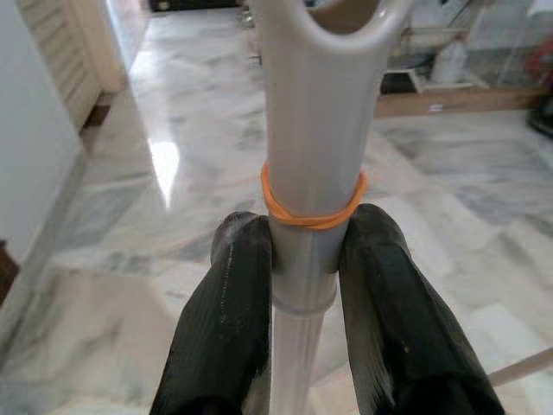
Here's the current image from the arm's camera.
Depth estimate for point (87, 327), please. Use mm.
878 millimetres
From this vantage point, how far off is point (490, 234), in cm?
109.8 centimetres
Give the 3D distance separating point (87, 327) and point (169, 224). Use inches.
14.9 inches
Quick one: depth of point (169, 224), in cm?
114.1 centimetres
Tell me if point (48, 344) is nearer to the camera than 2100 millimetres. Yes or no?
yes
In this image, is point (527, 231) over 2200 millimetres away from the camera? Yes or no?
no
